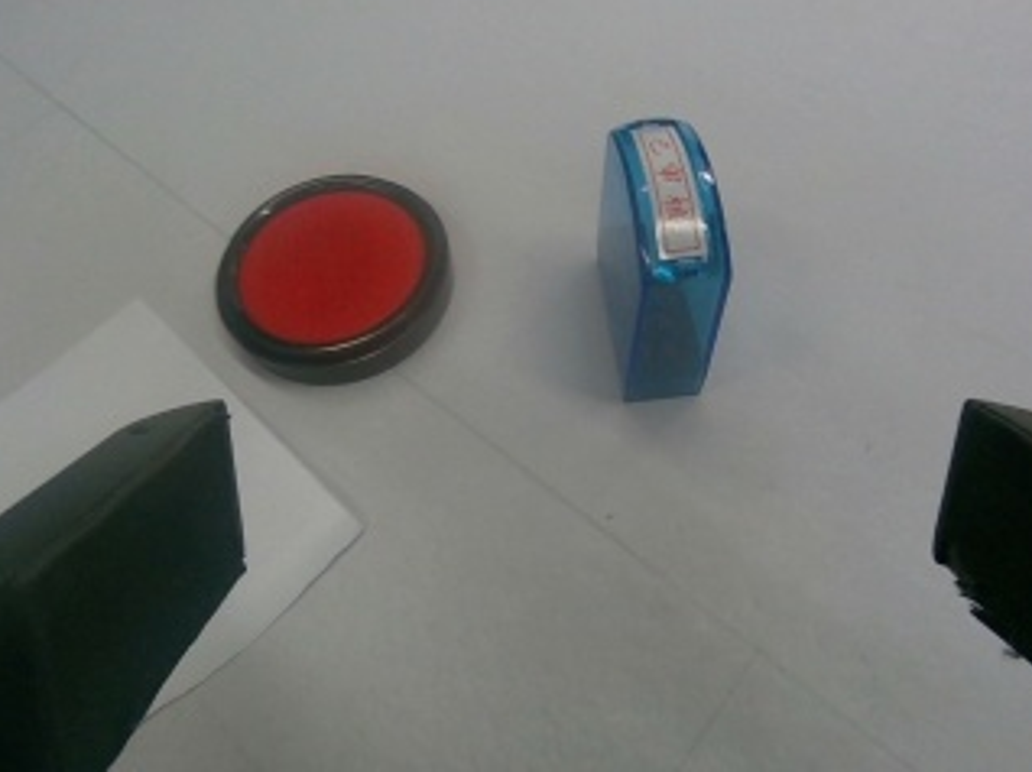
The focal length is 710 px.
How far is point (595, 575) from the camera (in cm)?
17.1
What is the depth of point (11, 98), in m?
0.270
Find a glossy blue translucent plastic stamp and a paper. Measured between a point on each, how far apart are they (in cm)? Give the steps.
Glossy blue translucent plastic stamp: pixel (663, 241), depth ≈ 14.8 cm
Paper: pixel (128, 374), depth ≈ 20.8 cm
Difference across the image ≈ 14.9 cm
Depth difference = 20.8 - 14.8 = 6.0 cm
Total distance = sqrt(difference across the image^2 + depth difference^2) = sqrt(14.9^2 + 6.0^2) = 16.1 cm
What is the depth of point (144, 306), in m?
0.219
